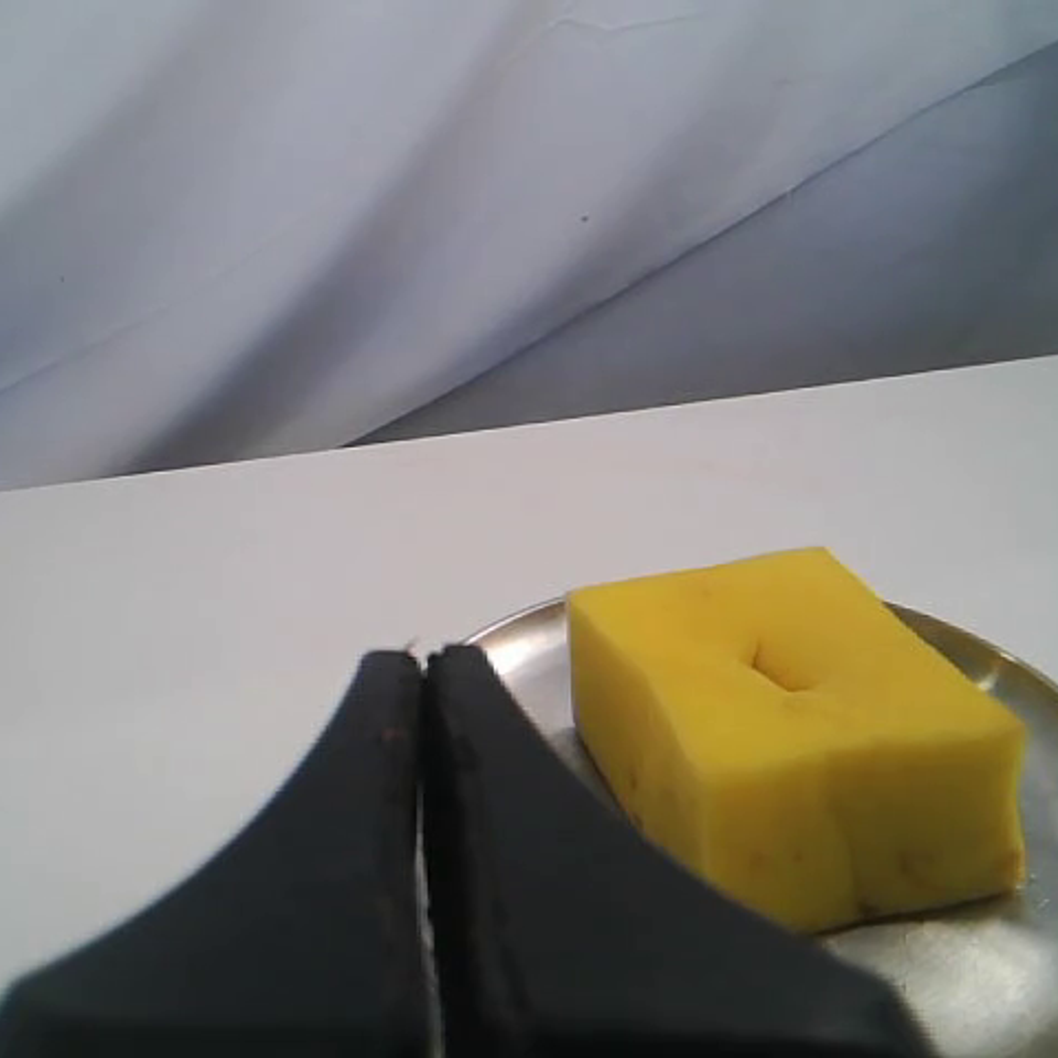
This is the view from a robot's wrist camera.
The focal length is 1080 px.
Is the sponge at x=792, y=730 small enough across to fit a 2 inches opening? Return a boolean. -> False
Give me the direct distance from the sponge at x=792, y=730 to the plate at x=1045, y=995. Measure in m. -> They're about 0.071 metres apart.
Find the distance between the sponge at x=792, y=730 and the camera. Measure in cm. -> 23.3 centimetres or so.
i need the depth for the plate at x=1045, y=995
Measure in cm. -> 22.2 centimetres.
